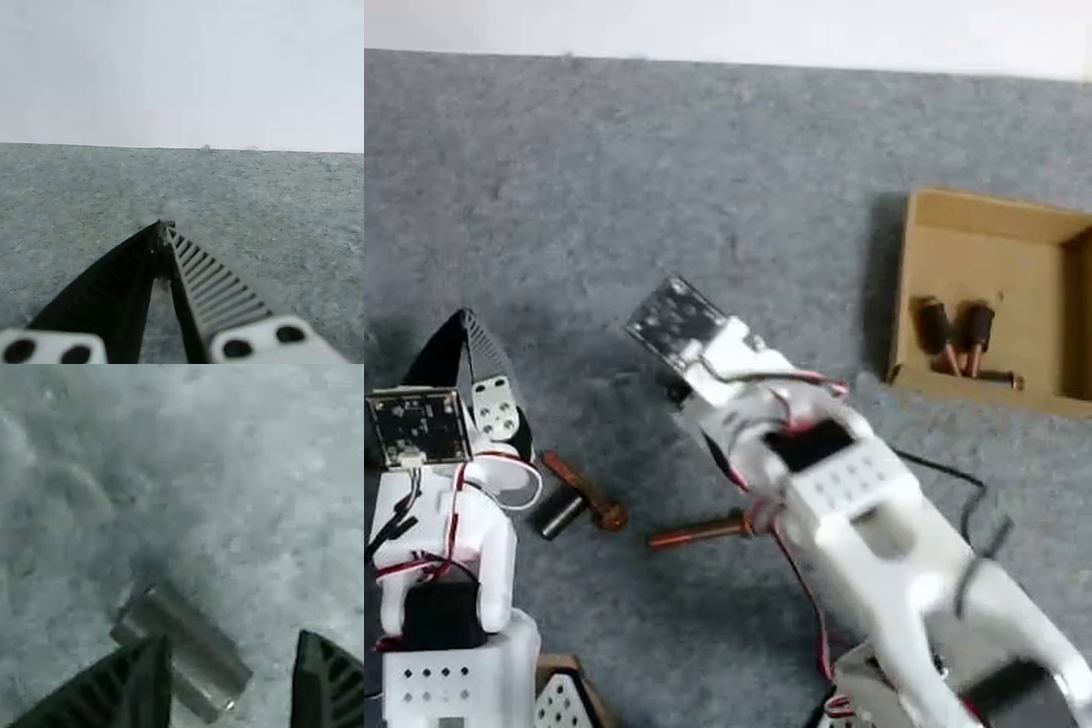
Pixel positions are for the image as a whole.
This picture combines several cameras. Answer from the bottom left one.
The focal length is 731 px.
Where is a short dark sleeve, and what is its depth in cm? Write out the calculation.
Position in the image: (184, 649)
Edges: (123, 593), (237, 699)
Apparent span = √((237 - 123)² + (699 - 593)²) = 156 px
True span ≈ 4.0 cm
Depth = focal length · true span / apparent span = 731 · 4.0 / 156 = 18.7 cm
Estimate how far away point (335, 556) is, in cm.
20.9
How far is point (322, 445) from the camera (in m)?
0.220
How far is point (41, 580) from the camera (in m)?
0.184
